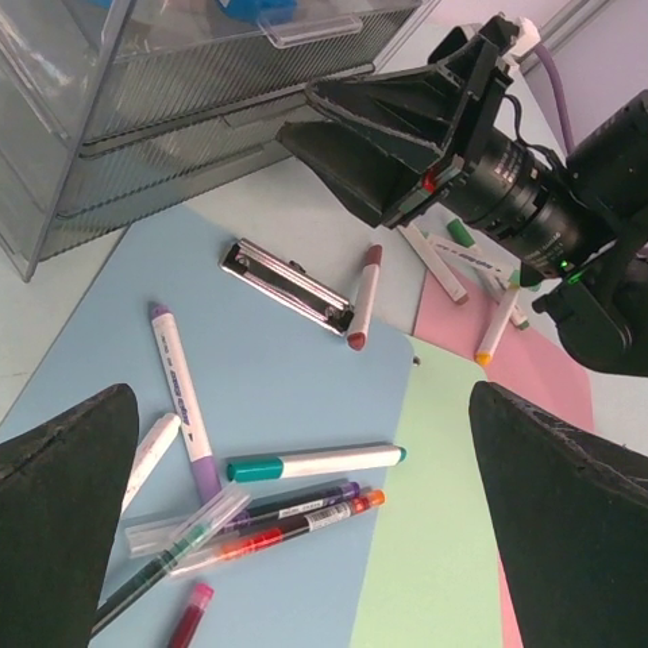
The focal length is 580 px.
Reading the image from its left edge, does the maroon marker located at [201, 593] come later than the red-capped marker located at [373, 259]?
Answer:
no
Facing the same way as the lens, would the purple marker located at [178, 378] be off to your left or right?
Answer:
left
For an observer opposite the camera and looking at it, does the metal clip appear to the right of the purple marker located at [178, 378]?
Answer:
no
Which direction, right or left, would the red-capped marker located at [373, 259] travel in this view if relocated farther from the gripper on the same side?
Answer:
right
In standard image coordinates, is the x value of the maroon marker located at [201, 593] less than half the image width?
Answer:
yes
